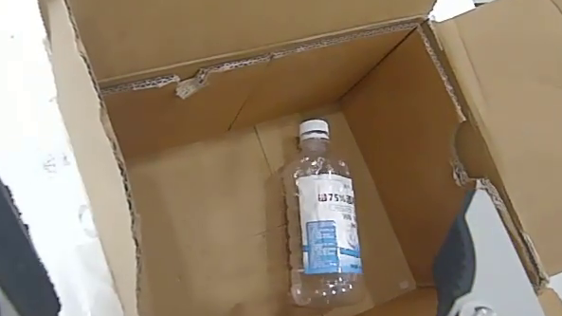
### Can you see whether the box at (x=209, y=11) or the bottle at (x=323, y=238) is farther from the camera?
The bottle.

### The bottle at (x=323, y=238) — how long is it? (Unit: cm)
17.2 centimetres.

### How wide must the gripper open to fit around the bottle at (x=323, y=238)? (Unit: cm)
5.8 centimetres.

